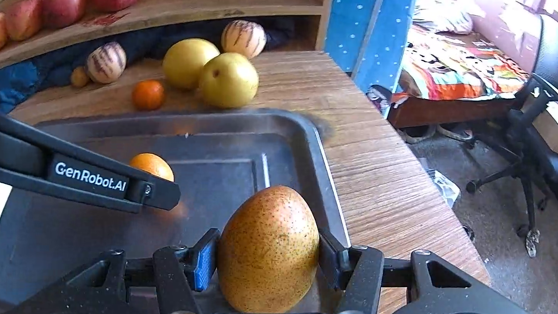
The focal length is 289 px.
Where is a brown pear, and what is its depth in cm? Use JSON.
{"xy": [269, 251], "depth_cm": 11.2}
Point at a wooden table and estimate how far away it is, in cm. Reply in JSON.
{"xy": [373, 170], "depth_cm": 23.3}
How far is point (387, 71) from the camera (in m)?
0.489
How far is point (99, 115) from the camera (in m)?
0.240
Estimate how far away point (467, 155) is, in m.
1.339
